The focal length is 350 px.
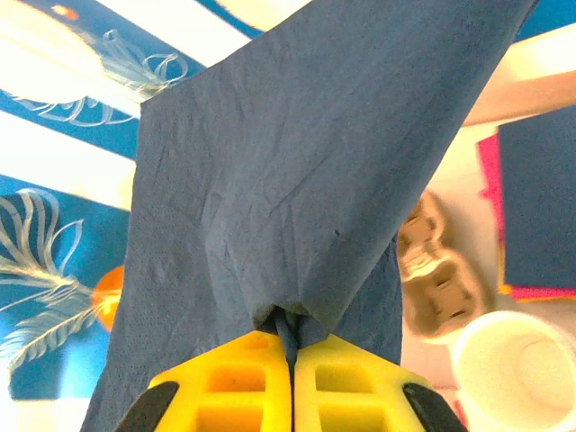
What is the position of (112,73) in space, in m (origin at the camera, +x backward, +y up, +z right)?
(-0.720, 0.293, -0.358)

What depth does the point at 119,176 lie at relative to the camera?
776 mm

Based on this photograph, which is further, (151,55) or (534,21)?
(151,55)

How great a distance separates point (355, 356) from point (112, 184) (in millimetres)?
804

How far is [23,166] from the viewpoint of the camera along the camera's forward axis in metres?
0.67

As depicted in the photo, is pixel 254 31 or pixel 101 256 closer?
pixel 254 31

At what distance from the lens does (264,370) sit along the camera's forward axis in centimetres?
6.9

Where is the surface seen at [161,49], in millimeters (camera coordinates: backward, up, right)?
(-580, 276, -206)

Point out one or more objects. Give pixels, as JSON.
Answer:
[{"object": "dark blue napkin", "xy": [297, 180]}]

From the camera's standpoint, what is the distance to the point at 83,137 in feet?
2.38

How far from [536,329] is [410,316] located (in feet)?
0.61

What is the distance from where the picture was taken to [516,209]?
391mm

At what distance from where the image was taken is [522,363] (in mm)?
351

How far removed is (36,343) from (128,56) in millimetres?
574

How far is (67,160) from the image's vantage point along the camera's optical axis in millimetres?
712

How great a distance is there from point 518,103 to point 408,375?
544 millimetres

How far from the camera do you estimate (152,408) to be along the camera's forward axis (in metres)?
0.06

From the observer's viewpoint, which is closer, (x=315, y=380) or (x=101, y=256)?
(x=315, y=380)
